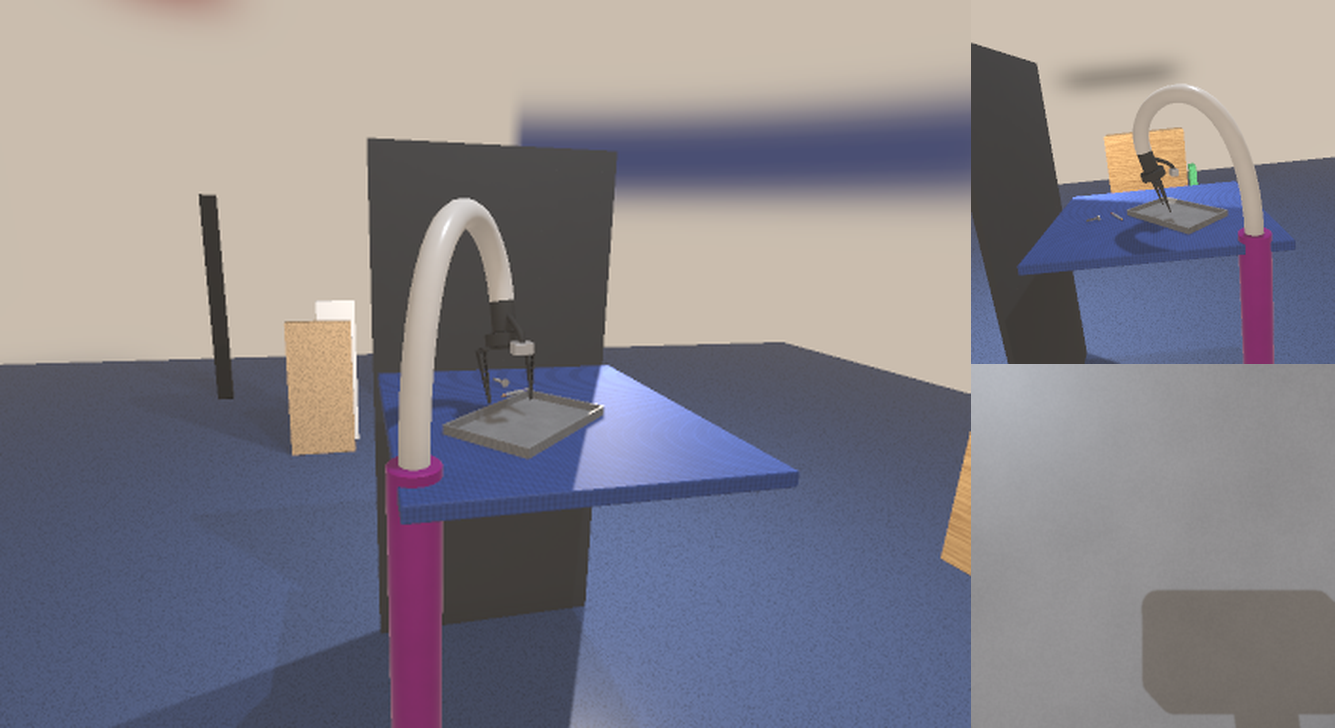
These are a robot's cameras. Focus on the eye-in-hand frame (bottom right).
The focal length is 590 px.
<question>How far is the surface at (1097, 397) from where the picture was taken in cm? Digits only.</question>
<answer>13.8</answer>
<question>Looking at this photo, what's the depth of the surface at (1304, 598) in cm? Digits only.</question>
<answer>14.5</answer>
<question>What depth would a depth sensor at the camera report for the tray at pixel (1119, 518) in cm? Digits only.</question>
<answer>14.0</answer>
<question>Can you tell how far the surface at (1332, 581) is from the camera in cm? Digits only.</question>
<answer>14.5</answer>
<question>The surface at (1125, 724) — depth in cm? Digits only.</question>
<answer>14.5</answer>
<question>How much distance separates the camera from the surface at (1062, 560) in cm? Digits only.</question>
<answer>14.0</answer>
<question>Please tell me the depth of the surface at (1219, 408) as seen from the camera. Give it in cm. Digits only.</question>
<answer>14.0</answer>
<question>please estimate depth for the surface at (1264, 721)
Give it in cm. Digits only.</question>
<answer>14.7</answer>
